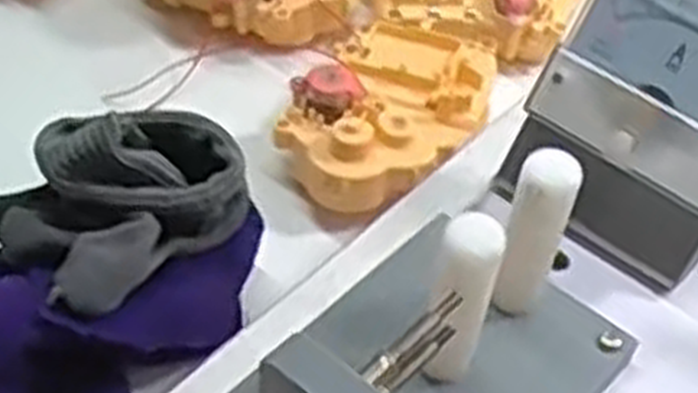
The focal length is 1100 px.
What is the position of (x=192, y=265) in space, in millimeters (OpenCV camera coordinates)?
(-51, 23, 360)

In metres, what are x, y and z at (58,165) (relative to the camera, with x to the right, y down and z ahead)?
(-0.090, -0.010, 0.341)

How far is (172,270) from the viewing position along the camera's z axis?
0.35 meters

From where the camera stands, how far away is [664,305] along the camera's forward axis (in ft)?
1.07

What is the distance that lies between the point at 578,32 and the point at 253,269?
140mm

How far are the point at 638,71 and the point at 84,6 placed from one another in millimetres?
294

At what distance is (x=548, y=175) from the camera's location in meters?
0.27

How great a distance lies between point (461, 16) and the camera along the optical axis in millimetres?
487

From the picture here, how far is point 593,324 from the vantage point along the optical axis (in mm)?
307

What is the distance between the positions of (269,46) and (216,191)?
0.17 metres

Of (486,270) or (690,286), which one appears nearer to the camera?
(486,270)

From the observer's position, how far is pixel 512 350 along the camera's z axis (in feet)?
0.98

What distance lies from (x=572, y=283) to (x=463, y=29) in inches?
7.51

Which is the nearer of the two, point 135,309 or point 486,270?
point 486,270

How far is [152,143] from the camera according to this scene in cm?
35.9

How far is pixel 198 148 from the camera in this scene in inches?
14.01

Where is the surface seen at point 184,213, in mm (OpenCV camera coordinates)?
(-52, 5, 346)

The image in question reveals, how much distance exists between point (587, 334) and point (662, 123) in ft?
0.21

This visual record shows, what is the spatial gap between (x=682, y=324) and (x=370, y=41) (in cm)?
20.0

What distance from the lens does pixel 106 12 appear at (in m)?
0.53
